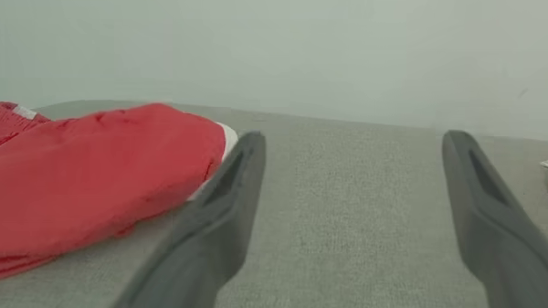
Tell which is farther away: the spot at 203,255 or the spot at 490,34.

The spot at 490,34.

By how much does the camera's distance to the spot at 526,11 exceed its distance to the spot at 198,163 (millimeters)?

About 249 millimetres.

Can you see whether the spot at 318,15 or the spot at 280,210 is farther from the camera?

The spot at 318,15.

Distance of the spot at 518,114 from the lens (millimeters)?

About 599 millimetres.

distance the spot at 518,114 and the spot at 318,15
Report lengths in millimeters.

About 325 millimetres.

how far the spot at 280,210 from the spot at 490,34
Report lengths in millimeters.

About 423 millimetres.

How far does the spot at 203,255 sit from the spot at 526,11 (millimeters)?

About 610 millimetres.

